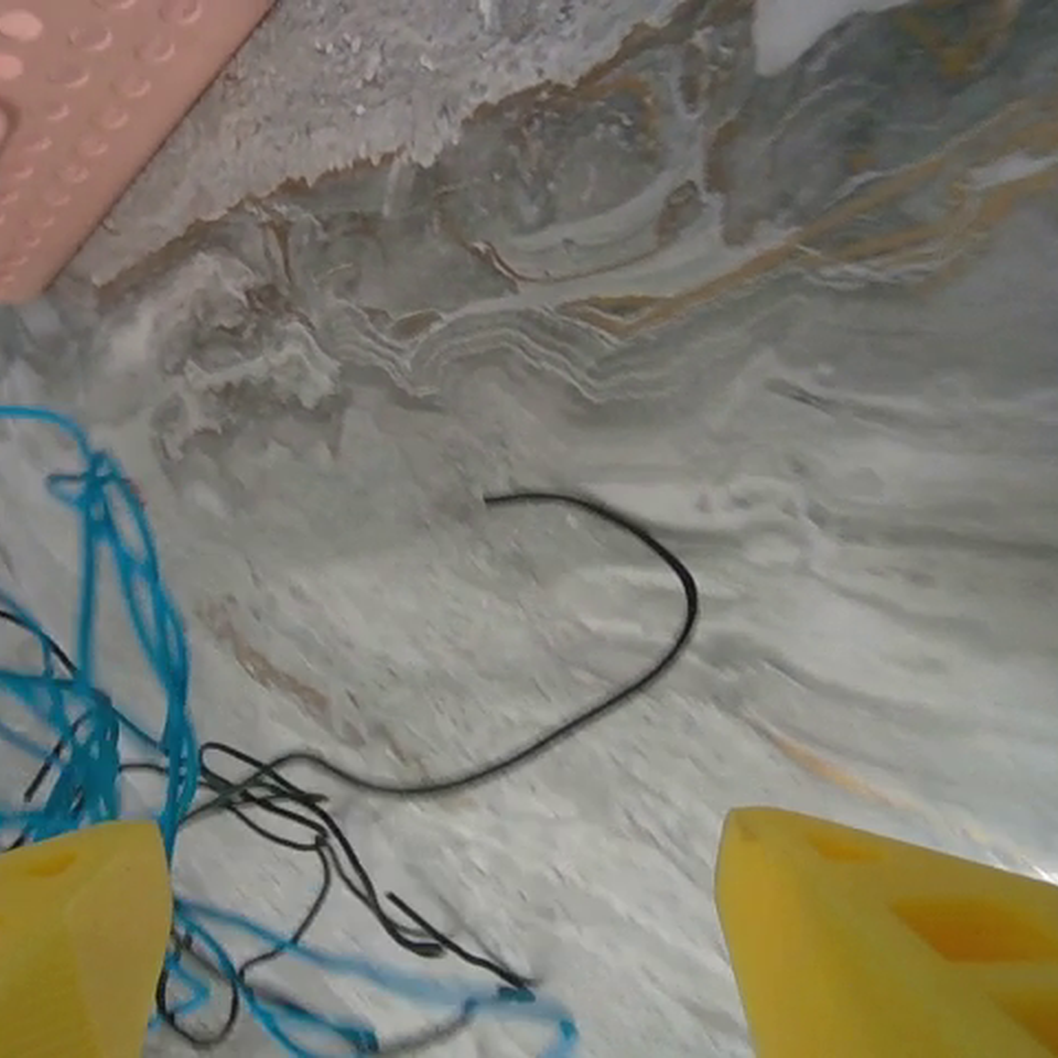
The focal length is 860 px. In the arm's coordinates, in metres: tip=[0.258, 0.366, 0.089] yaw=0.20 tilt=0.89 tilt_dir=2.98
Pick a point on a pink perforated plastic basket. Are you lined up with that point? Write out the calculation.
Pink perforated plastic basket: at (40, 104)
Where the gripper would land, going straight down: (767, 698)
Error right in the image ≈ -0.162 m
Error up in the image ≈ 0.121 m
Image right, in the arm's axes = (cos(yaw), sin(yaw)) = (cos(0.20), sin(0.20)) = (0.980, 0.199)
Image up, in the arm's axes = (-sin(yaw), cos(yaw)) = (-0.199, 0.980)
Move = error right · image right + error up · image up = -0.162 · (0.980, 0.199) + 0.121 · (-0.199, 0.980) = (-0.183, 0.086) m
New position = tip + move = (0.258, 0.366) + (-0.183, 0.086) = (0.075, 0.452) m
Length of the move = √((-0.183)² + 0.086²) = 0.202 m
Lined up (within 0.02 m)? 0.202 ≥ 0.02, so no
